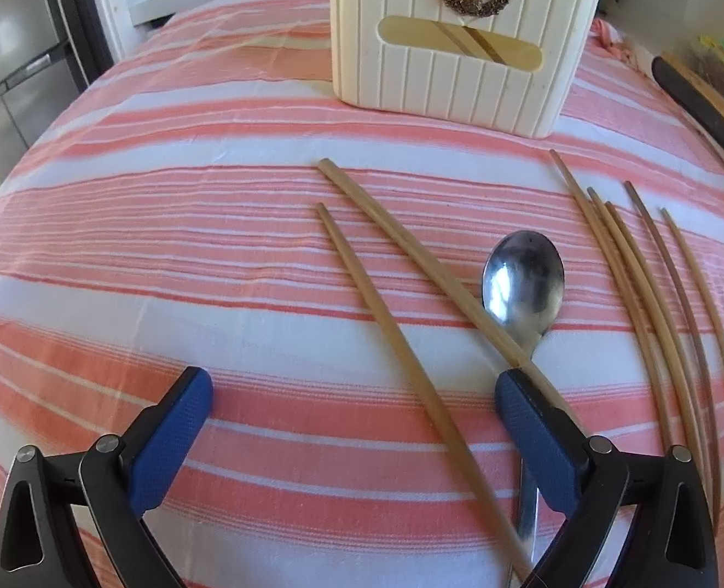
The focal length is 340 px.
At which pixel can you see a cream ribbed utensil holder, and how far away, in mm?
(459, 33), 139 mm

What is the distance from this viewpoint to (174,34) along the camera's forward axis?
0.336m

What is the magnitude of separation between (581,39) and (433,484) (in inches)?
9.07

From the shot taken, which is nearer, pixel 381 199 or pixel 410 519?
pixel 410 519

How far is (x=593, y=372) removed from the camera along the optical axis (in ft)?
0.366

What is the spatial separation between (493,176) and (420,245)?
0.230 feet

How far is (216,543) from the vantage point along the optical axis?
3.17 inches

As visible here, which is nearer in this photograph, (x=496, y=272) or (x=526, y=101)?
(x=496, y=272)

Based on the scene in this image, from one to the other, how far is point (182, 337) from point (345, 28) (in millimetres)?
183

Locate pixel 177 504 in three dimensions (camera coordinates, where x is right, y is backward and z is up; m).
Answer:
(-0.062, -0.086, -0.073)

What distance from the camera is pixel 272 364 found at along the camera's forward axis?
11.4 centimetres

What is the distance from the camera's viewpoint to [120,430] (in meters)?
0.096

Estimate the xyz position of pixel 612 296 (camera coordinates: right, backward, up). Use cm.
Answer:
(12.0, -12.9, -0.3)

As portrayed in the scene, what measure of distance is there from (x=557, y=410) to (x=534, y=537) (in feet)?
0.167

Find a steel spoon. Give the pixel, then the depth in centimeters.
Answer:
(523, 279), 11.3 centimeters

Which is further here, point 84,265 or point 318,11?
point 318,11

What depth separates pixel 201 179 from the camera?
160 millimetres

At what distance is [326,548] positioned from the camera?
0.273 feet

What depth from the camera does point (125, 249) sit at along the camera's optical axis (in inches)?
5.37
